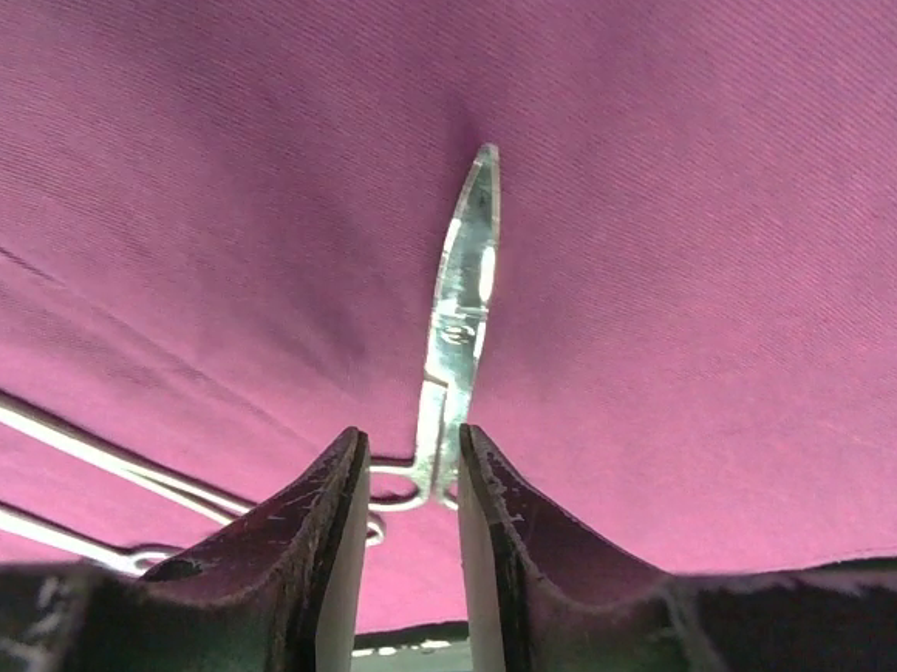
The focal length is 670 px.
> Gripper tips nearest to the purple cloth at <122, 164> or the scissors at <464, 283>?
scissors
